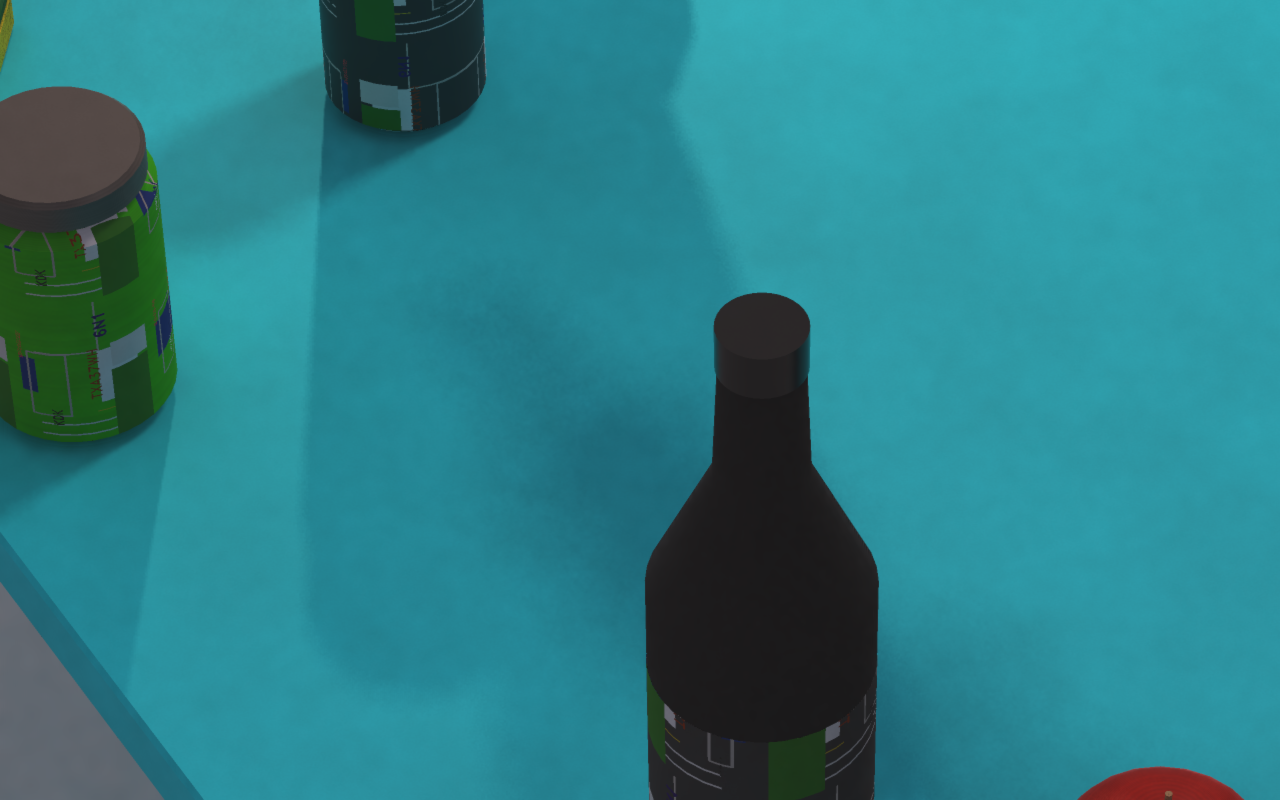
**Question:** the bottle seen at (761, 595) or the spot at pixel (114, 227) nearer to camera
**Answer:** the bottle seen at (761, 595)

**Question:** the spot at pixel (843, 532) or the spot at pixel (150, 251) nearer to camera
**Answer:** the spot at pixel (843, 532)

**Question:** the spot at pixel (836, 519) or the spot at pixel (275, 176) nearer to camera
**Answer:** the spot at pixel (836, 519)

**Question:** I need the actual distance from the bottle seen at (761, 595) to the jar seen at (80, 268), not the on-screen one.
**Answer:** 1.3 ft

